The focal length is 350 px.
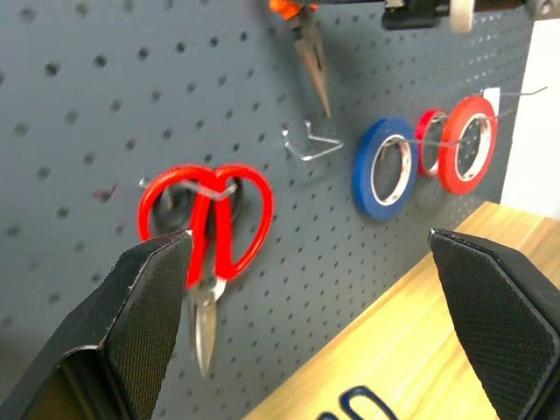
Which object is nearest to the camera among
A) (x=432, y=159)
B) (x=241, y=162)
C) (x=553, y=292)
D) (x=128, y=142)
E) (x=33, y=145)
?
(x=553, y=292)

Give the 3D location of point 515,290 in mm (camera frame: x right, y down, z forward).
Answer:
(46, 16, 67)

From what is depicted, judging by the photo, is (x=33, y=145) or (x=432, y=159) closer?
(x=33, y=145)

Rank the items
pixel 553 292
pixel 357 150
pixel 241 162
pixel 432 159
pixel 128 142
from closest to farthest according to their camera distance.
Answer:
1. pixel 553 292
2. pixel 128 142
3. pixel 241 162
4. pixel 357 150
5. pixel 432 159

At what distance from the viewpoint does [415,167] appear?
40.1cm

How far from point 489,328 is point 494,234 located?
0.561 m

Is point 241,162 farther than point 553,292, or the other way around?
point 241,162

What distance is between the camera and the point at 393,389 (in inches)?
13.73

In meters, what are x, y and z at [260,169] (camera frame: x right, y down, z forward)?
(-0.016, -0.034, 0.273)

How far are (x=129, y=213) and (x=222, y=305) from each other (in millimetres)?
117

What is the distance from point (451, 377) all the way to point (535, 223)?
36.6 cm

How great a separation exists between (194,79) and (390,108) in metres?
0.221

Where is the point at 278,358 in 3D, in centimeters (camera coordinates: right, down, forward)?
(-0.2, 15.6, 36.4)

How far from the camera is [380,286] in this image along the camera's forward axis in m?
0.460

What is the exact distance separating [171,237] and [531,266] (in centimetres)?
8.6

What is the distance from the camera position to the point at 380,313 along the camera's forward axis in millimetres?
439

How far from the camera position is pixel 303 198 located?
317mm

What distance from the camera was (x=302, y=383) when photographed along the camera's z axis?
37.1cm

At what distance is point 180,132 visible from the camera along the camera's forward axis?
22.9 centimetres

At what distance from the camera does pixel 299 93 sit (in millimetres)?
279

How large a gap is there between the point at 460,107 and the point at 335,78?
163 millimetres

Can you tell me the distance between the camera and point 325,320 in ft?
1.308

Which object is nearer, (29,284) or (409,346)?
(29,284)
